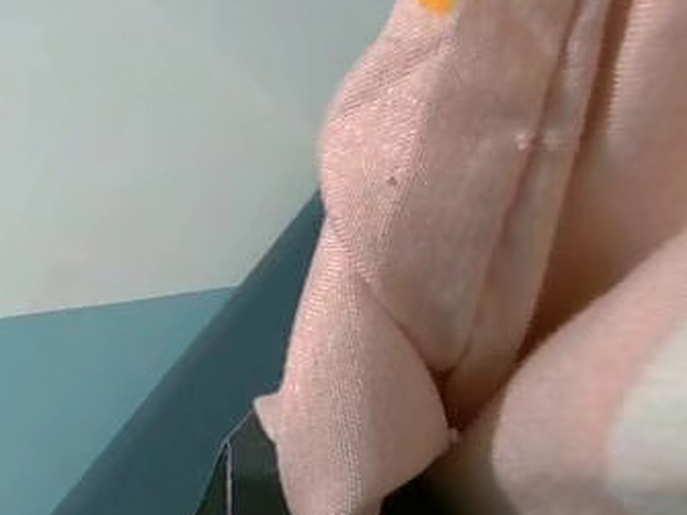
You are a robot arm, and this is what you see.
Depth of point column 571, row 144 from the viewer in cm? 6.8cm
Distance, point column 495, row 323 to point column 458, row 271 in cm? 0.7cm
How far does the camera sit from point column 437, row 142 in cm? 6.6cm
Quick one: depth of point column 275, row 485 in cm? 7.4cm
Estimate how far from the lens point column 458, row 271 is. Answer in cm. 6.8cm
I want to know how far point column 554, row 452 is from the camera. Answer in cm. 6.7cm
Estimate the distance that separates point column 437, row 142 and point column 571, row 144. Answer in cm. 1.0cm
